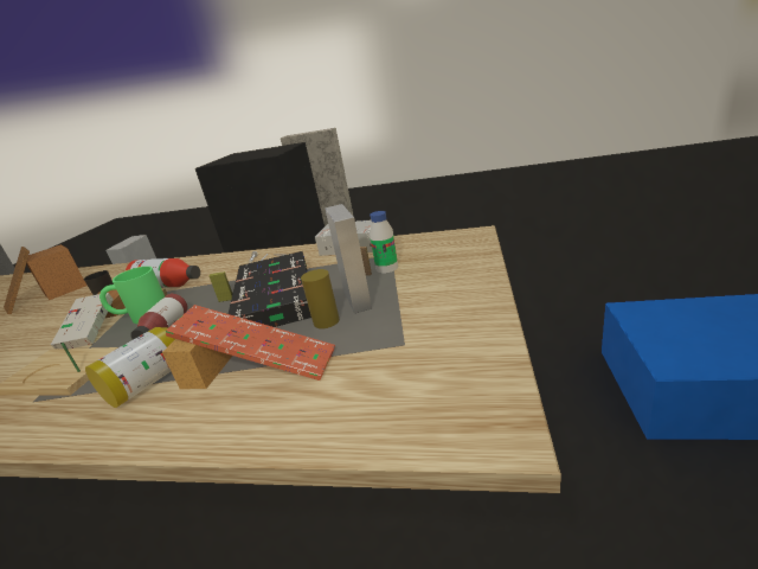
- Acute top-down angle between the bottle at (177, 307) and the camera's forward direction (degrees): 12°
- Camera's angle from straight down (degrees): 64°
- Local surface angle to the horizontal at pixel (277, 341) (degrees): 21°
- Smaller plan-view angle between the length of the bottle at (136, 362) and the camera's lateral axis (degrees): 57°
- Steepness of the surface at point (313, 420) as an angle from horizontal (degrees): 0°
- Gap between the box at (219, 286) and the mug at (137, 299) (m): 0.102 m
